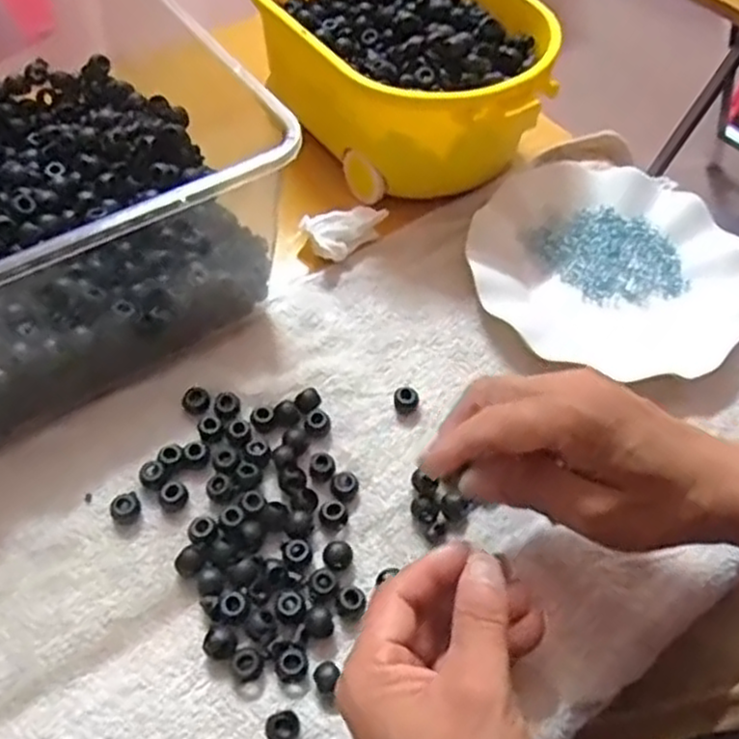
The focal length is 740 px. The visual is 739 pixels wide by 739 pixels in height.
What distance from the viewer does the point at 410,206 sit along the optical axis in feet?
1.78

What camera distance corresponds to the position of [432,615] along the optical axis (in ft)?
1.08

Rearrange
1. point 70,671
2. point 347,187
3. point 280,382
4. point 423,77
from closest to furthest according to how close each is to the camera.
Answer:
point 70,671, point 280,382, point 423,77, point 347,187

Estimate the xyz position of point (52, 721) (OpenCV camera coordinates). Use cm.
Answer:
(-14.5, 16.1, 33.9)

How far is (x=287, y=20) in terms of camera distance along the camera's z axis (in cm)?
48.9

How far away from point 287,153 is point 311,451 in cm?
16.4

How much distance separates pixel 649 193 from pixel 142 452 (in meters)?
0.39

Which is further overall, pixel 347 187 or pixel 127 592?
pixel 347 187

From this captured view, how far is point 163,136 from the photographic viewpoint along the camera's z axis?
0.45m

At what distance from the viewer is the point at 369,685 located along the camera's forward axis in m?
0.29

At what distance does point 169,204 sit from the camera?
13.22 inches

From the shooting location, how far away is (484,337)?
473mm

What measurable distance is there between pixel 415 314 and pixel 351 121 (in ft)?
0.46

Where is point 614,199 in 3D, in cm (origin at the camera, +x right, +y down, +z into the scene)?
(17.6, -12.3, 53.3)

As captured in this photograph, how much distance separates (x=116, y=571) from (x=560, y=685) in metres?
0.23

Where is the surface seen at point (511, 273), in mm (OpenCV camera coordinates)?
(96, -65, 501)

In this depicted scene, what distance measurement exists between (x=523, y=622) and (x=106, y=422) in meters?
0.27

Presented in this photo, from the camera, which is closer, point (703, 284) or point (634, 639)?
point (634, 639)

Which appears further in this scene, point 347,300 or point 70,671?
point 347,300

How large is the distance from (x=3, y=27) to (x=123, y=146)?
4.542 feet

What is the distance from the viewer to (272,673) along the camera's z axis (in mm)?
353

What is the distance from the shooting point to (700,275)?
495 mm

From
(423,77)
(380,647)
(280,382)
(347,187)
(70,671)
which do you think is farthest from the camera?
(347,187)
